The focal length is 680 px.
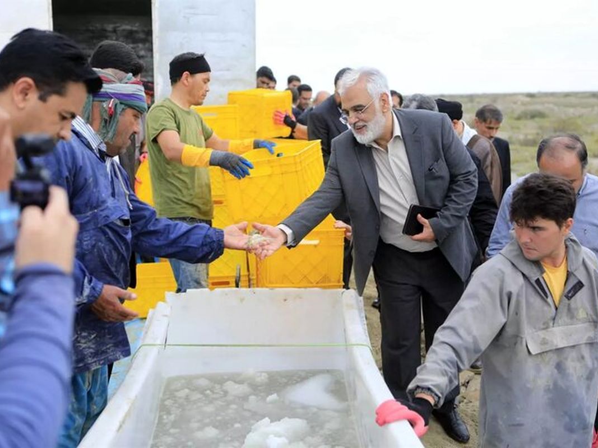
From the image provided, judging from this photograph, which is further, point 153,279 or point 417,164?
point 153,279

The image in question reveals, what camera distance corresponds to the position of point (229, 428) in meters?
2.64

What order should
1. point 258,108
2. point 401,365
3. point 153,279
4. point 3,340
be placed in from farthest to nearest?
point 258,108
point 153,279
point 401,365
point 3,340

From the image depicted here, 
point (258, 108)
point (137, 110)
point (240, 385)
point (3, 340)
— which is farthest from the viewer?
point (258, 108)

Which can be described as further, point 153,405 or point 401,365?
point 401,365

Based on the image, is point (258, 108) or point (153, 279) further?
point (258, 108)

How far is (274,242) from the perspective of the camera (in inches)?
126

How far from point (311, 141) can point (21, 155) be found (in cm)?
352

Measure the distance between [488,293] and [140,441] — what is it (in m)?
1.30

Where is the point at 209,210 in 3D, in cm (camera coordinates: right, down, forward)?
(-56, -9, 427)

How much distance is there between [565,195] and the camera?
2296 millimetres

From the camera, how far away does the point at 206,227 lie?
9.65 feet

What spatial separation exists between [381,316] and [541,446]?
1.48 metres

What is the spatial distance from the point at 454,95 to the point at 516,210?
7146cm

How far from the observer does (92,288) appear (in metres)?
2.16

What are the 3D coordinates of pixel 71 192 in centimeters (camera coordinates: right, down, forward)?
(-73, -10, 220)

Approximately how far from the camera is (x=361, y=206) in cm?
342

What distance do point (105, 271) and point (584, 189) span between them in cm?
213

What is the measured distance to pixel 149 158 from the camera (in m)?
4.18

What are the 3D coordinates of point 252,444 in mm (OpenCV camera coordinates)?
(-168, 799, 2465)

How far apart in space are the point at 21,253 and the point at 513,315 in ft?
5.65

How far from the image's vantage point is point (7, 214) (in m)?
1.13

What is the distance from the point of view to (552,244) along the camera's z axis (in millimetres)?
2286
